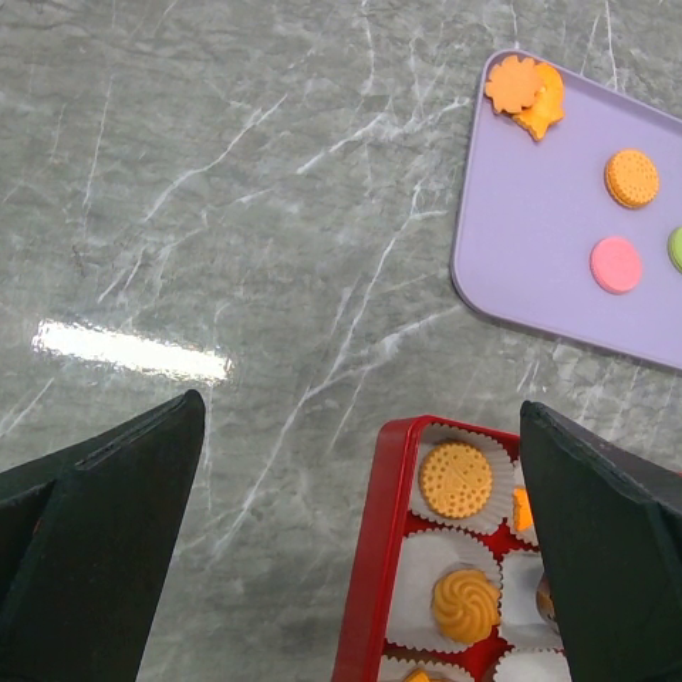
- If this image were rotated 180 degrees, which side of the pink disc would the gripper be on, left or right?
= right
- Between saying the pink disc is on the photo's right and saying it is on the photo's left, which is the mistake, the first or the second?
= the second
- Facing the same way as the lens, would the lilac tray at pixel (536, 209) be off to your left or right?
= right
